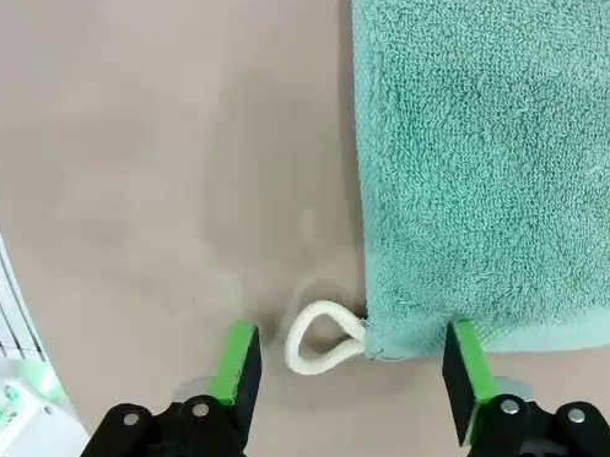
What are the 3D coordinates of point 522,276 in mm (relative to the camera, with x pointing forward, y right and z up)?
(136, 72, -16)

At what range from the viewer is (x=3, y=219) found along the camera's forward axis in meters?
0.15

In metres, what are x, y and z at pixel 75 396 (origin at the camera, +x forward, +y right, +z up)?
(0.185, -0.112, -0.080)

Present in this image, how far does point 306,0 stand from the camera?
0.11 m

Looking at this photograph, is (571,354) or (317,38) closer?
(317,38)

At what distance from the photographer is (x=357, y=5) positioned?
0.357 feet

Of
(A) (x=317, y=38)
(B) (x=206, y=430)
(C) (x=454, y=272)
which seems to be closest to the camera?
(B) (x=206, y=430)

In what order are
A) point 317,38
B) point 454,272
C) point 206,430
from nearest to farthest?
point 206,430 < point 317,38 < point 454,272

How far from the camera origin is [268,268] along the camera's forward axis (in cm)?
14.5

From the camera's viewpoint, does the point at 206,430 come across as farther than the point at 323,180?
No

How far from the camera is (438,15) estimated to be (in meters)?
0.11

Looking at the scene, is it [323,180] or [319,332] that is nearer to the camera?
[323,180]

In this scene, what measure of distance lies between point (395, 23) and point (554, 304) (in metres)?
0.11

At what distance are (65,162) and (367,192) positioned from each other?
4.00 inches

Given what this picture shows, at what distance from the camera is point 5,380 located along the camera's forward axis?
1.194ft

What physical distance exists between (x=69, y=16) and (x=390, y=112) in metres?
0.10

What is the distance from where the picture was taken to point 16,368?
365 mm

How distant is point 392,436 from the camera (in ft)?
0.57

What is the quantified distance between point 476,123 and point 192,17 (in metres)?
0.09

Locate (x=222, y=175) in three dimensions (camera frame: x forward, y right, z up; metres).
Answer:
(0.133, -0.025, 0.016)

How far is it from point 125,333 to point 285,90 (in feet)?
0.37

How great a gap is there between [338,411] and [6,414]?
0.38m

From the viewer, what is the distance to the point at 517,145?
11.9cm
